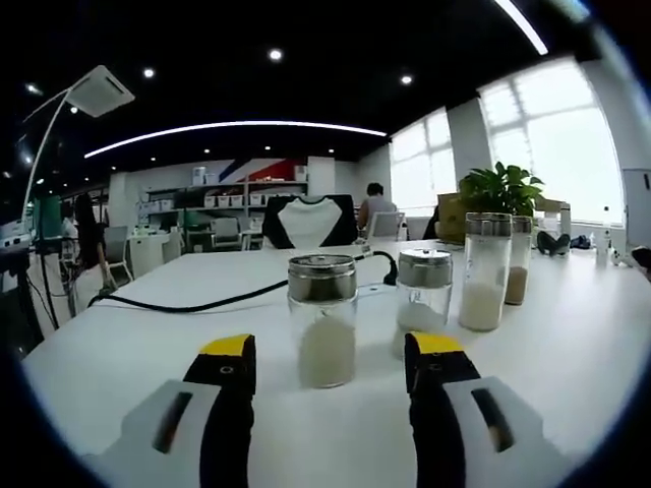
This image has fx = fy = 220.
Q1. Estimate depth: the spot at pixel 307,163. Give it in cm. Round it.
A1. The camera is 510 centimetres from the spot at pixel 307,163.

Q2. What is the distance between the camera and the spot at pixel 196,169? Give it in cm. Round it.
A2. It's about 406 centimetres away.

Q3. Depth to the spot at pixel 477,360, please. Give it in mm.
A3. It's roughly 129 millimetres from the lens.

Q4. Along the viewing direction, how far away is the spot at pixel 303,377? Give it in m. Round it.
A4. I'd estimate 0.13 metres.

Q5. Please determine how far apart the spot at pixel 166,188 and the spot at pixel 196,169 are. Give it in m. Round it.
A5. They're about 0.97 metres apart.

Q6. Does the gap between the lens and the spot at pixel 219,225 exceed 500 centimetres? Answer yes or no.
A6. No.

